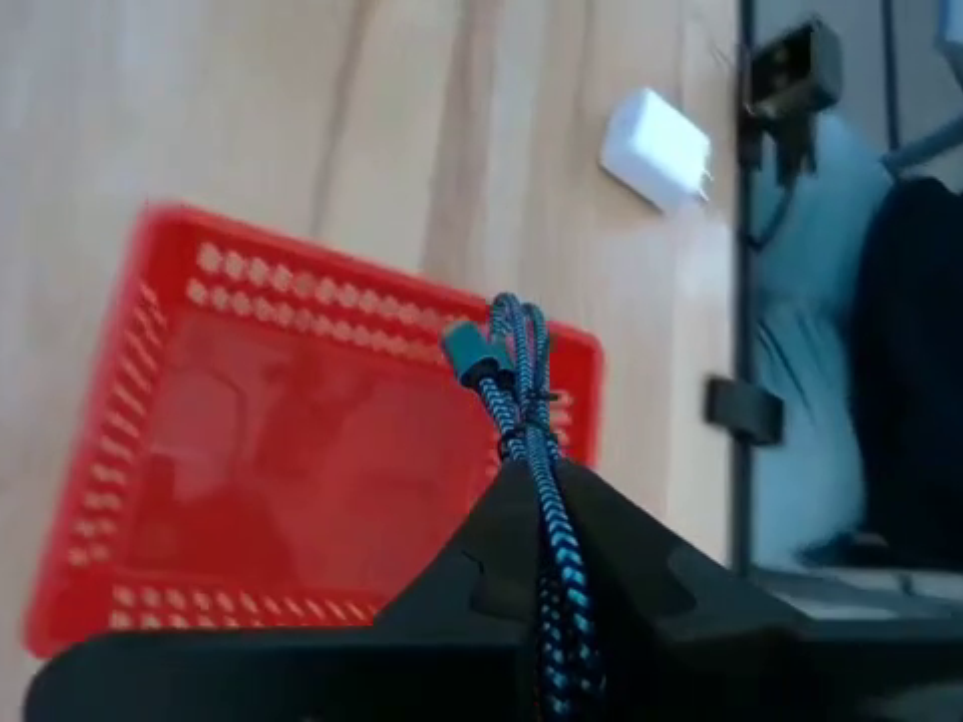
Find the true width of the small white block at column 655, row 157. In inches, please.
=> 2
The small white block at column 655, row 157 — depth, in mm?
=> 306
